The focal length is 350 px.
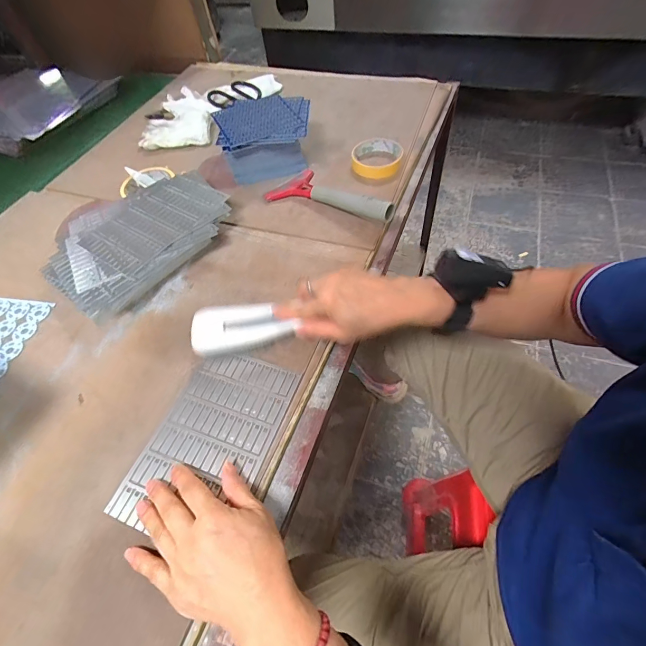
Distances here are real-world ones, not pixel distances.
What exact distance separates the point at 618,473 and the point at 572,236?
5.253ft

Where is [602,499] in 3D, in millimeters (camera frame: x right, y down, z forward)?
(196, 123, 249)

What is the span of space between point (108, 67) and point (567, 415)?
146.6 centimetres

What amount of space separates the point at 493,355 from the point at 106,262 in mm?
533

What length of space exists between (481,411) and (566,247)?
4.476 ft

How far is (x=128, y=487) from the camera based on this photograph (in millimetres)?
342

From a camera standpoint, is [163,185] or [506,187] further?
[506,187]

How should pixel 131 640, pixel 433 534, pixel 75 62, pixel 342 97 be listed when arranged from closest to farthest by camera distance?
pixel 131 640
pixel 342 97
pixel 433 534
pixel 75 62

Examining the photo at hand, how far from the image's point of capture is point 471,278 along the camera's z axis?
0.336m

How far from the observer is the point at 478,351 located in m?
0.475

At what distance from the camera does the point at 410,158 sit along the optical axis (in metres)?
0.607

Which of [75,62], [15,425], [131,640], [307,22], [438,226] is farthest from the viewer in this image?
[307,22]

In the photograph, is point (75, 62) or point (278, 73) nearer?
point (278, 73)

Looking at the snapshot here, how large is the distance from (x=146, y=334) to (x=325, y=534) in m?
0.554

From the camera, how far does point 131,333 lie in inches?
17.65

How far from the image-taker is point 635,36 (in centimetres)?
133.2

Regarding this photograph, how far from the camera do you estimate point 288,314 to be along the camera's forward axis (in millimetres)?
400

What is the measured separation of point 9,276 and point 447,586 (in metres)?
0.740

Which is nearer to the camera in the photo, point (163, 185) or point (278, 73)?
point (163, 185)

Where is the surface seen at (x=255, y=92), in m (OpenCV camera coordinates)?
(-0.154, -0.522, 0.804)

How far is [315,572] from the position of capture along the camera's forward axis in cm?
50.9

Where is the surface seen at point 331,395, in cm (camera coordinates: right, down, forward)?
(1.0, 8.1, 39.8)

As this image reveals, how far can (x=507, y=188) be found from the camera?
1.711 meters
